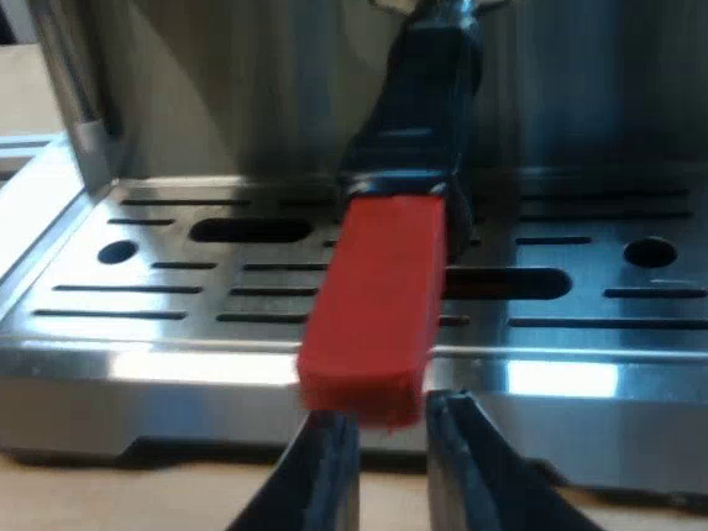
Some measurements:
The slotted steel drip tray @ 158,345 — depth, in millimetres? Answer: About 283mm.
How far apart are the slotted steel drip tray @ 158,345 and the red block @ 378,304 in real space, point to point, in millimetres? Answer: About 174mm.
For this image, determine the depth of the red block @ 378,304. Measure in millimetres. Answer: About 129mm.
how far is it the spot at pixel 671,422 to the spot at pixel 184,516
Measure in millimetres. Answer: About 178mm.
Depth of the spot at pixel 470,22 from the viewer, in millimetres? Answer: About 208mm.
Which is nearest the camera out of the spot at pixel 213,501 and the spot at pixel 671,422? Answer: The spot at pixel 671,422.
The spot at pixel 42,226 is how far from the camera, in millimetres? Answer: About 377mm.
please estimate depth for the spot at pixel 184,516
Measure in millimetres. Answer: About 288mm.
